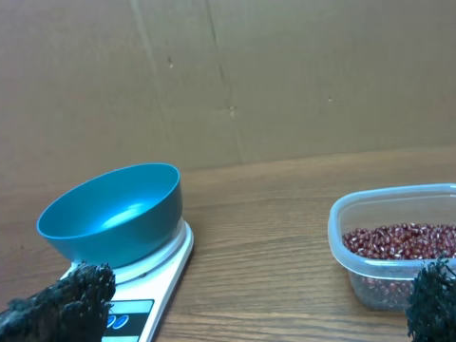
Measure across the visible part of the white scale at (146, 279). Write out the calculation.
Real span ≈ 6.9 cm
Edge pixels: (117, 269), (172, 294)
Span in the image = sqrt((172 - 117)^2 + (294 - 269)^2) = 60 px
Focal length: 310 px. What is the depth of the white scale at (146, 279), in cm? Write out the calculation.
Distance = focal length * real span / span in the image = 310 * 6.9 / 60 = 35.6 cm
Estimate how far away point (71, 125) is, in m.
0.68
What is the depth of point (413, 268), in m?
0.23
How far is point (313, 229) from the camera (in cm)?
41.2
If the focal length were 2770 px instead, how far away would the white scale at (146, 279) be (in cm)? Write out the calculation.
Distance = focal length * real span / span in the image = 2770 * 6.9 / 60 = 318.6 cm
